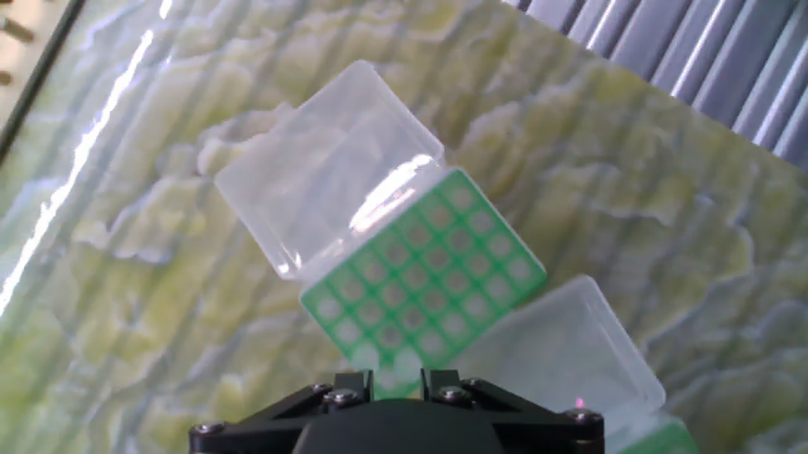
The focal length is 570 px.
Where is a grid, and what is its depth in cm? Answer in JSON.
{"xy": [445, 270], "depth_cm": 32.9}
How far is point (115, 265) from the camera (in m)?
0.457
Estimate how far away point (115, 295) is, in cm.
45.7
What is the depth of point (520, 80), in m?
0.465
